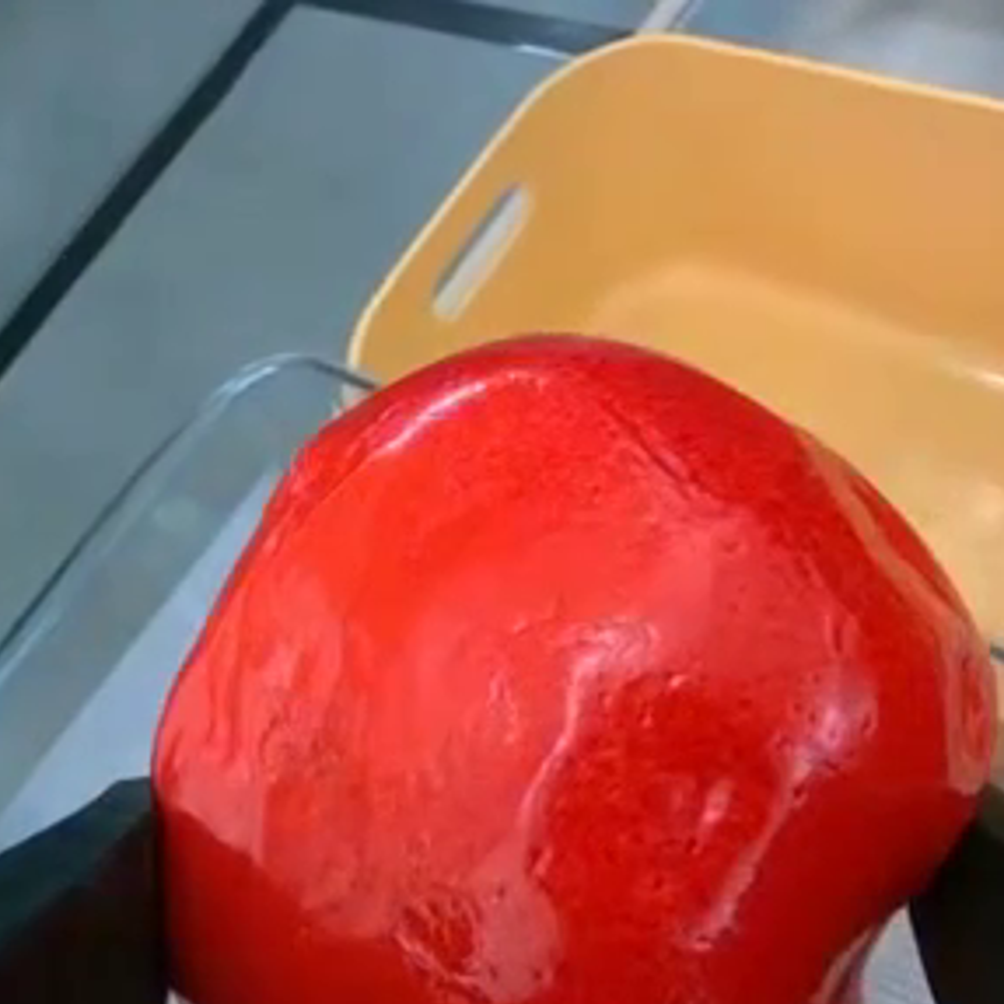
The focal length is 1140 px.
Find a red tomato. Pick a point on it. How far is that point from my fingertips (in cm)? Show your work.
Where the fingertips would meet: pixel (545, 840), depth ≈ 11.0 cm
Red tomato: pixel (571, 771), depth ≈ 8.2 cm
Forward = object depth - fingertip depth = 8.2 - 11.0 = -2.8 cm
Right of the fingertips ≈ -0.1 cm
Down from the fingertips ≈ -1.0 cm
Total distance = √(forward² + right² + down²) = √((-2.8)² + (-0.1)² + (-1.0)²) = 3.0 cm
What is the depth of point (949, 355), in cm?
32.9
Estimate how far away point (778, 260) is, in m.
0.346
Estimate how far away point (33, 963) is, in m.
0.075
